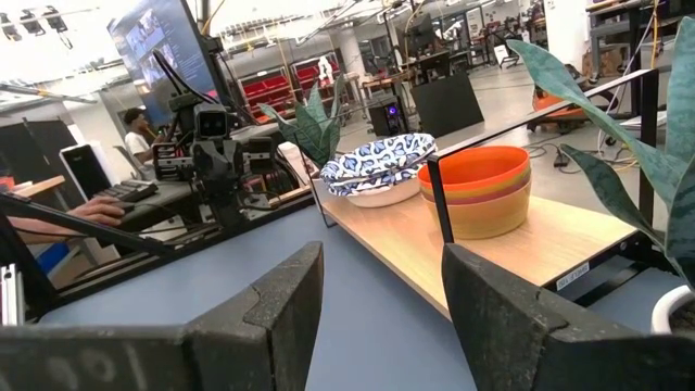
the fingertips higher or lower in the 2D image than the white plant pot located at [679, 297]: Higher
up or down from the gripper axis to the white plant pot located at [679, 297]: Down
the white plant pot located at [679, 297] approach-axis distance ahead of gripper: 69 millimeters
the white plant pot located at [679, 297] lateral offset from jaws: Right: 171 millimeters
